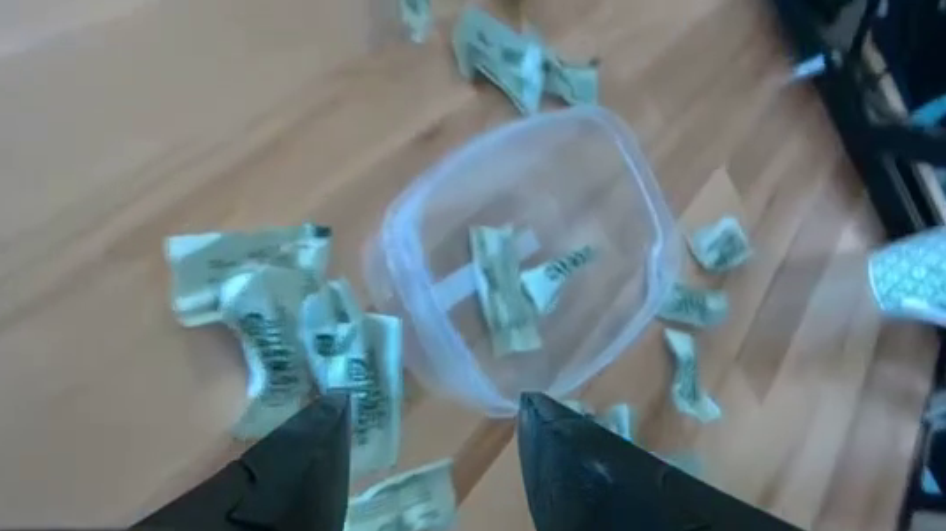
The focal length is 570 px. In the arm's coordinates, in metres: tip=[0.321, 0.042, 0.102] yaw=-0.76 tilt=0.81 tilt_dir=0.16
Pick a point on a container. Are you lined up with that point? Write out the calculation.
Container: pixel (553, 175)
Going straight down, the gripper lands at: (257, 448)
Offset right in the image ≈ 0.145 m
Offset up in the image ≈ 0.142 m
Image right, in the arm's axes = (cos(yaw), sin(yaw)) = (cos(-0.76), sin(-0.76)) = (0.725, -0.689)
Image up, in the arm's axes = (-sin(yaw), cos(yaw)) = (0.689, 0.725)
Move = offset right * image right + offset up * image up = 0.145 * (0.725, -0.689) + 0.142 * (0.689, 0.725) = (0.203, 0.003) m
Goal = tip + move = (0.321, 0.042) + (0.203, 0.003) = (0.524, 0.045) m
Length of the move = sqrt(0.203^2 + 0.003^2) = 0.203 m
Lined up (within 0.02 m)? 0.203 >= 0.02, so no
